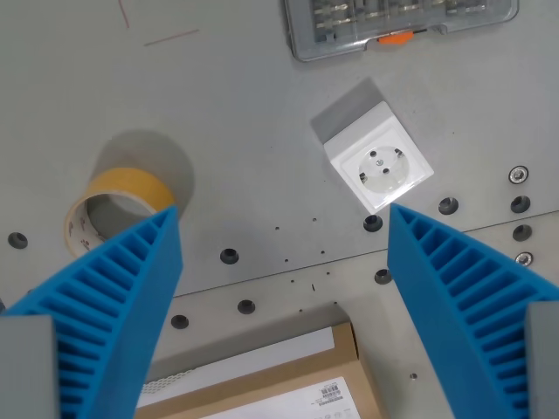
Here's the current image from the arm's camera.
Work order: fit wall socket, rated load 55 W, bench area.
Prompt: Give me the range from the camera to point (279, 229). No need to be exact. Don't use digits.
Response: fifty centimetres

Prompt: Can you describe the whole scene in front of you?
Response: I'm looking down at a grey work surface with dark round holes and a seam running across it. A yellow roll of tape is on the left, a white power socket is on the right, and a clear plastic case with metal parts is at the top. A brown cardboard box with a white label is at the bottom, and my blue fingers show at both sides.

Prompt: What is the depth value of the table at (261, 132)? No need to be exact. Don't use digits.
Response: forty-six centimetres

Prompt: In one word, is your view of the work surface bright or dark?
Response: Bright

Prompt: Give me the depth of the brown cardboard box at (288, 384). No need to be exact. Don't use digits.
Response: fifty centimetres

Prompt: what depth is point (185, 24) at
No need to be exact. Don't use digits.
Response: forty-two centimetres

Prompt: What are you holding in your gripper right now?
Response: Nothing, the gripper is empty.

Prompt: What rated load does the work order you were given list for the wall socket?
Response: The work order lists a rated load of 55 W.

